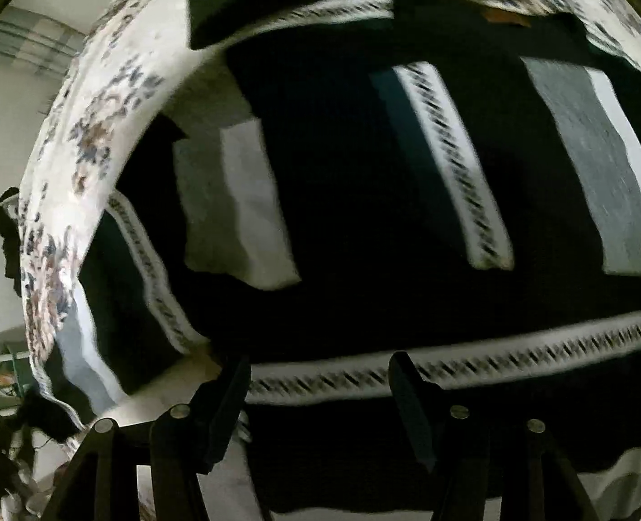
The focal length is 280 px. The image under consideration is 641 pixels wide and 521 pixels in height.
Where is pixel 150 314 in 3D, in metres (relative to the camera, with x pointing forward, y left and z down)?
(0.142, 0.103, 0.031)

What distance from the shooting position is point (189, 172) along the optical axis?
13.9cm

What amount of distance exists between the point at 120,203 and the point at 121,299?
6.6cm

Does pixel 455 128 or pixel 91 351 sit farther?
pixel 91 351

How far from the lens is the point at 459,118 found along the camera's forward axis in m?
0.10

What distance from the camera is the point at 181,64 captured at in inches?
5.63

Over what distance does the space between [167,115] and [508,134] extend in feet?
0.64

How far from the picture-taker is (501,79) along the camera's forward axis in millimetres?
91

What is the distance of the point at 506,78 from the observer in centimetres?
9.0

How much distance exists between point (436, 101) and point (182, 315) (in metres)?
0.17

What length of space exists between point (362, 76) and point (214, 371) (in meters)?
0.17

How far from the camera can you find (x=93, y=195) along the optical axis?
15.7 cm

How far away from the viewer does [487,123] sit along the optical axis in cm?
9.4

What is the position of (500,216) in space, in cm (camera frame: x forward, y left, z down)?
(9.4, -7.2, -1.9)

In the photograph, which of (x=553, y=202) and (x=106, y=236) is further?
(x=106, y=236)

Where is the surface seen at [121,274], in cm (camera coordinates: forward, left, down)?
(14.9, 13.3, 0.7)

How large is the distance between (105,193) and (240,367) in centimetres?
16.7

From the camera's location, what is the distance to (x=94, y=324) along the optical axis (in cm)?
14.9

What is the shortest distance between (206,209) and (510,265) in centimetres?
14.6

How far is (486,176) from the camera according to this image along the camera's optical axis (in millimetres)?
95

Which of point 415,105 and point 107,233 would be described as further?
point 107,233
